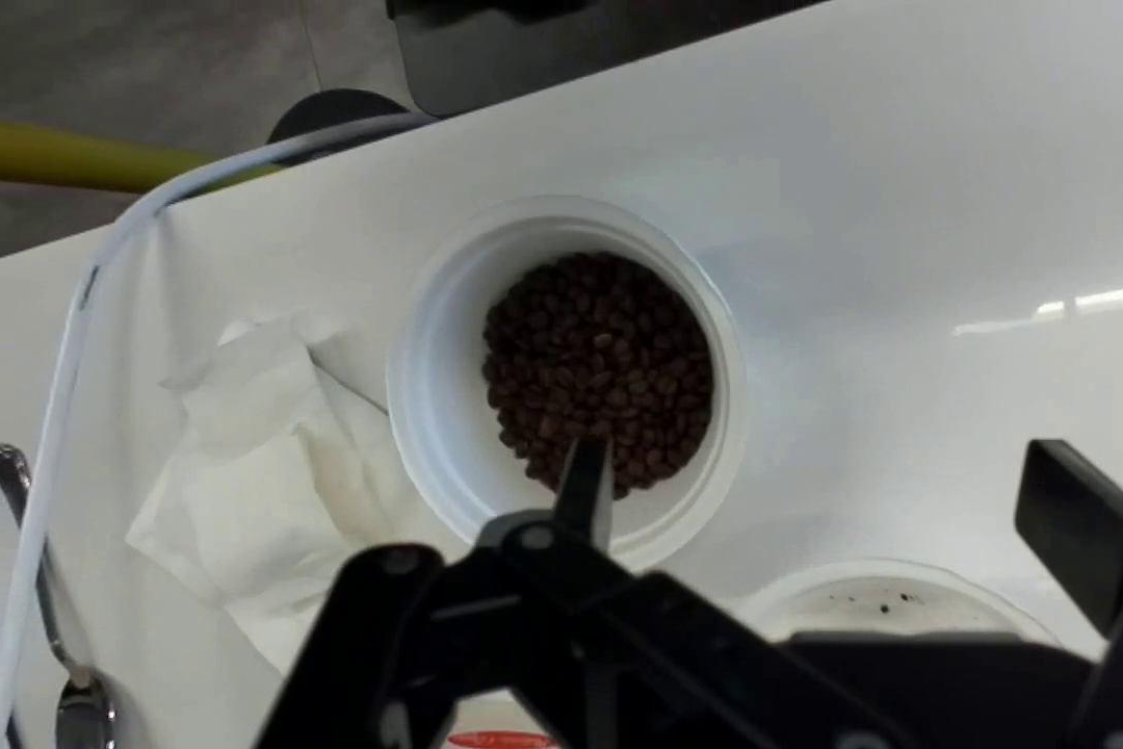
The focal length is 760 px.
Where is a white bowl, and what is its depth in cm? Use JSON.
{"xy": [887, 596], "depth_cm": 31.9}
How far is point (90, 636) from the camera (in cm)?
46.2
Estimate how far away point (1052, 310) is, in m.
0.30
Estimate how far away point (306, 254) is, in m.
0.39
